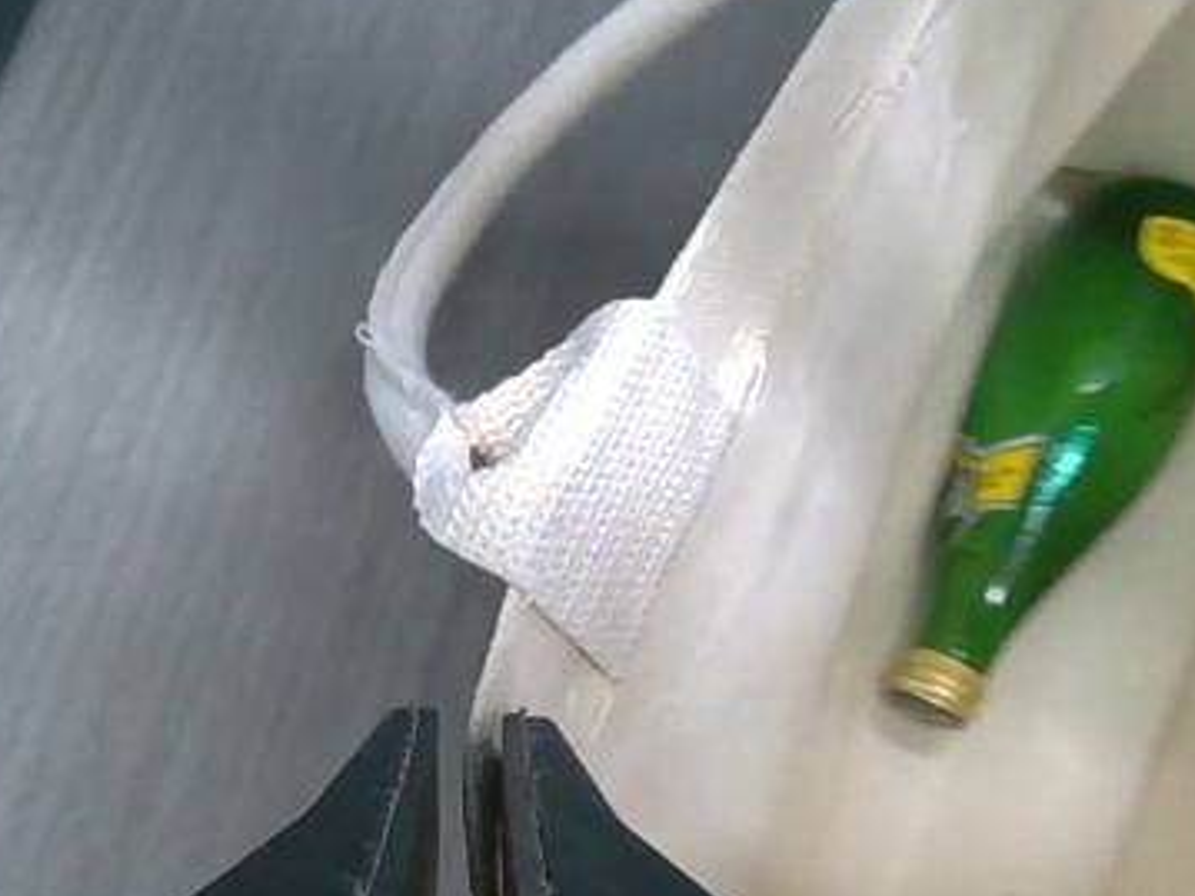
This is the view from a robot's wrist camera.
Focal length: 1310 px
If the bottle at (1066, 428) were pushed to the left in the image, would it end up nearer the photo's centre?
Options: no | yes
yes
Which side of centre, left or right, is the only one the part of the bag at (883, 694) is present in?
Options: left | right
right
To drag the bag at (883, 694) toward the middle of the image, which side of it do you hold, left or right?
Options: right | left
left
